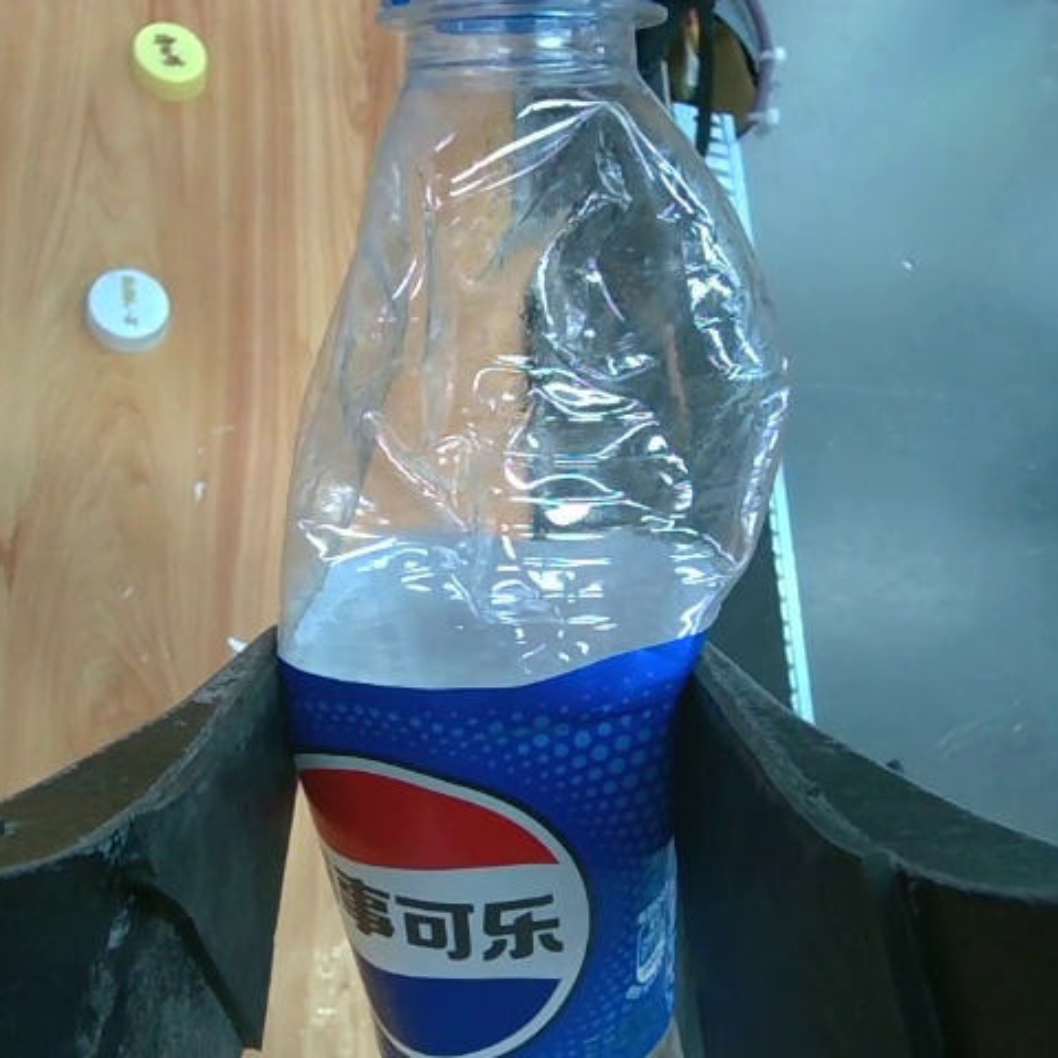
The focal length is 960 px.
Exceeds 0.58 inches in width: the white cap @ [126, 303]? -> Yes
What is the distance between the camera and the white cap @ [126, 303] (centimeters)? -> 36 centimeters
